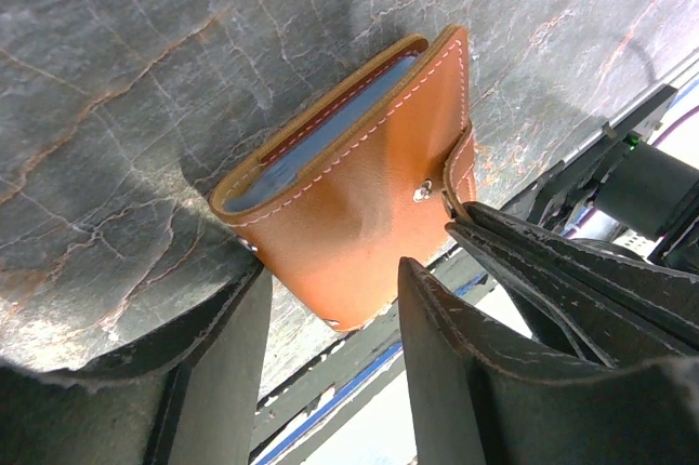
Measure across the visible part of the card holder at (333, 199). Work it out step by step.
True span ≈ 7.6 cm
Opposite edges: (272, 272), (467, 95)
Span in pixels = sqrt((467 - 272)^2 + (272 - 95)^2) = 263 px
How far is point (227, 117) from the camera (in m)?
0.106
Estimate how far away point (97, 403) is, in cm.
4.5
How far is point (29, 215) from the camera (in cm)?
8.8
